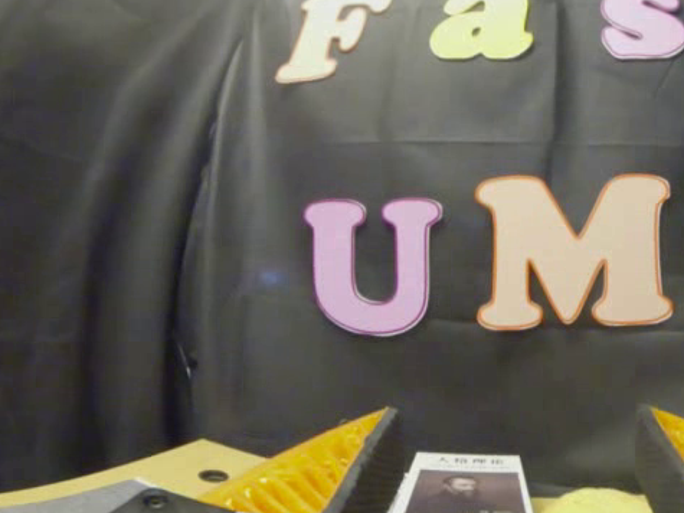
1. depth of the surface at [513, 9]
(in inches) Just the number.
35.9
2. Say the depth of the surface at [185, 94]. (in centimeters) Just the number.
116.6
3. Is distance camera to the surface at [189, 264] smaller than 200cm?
Yes.
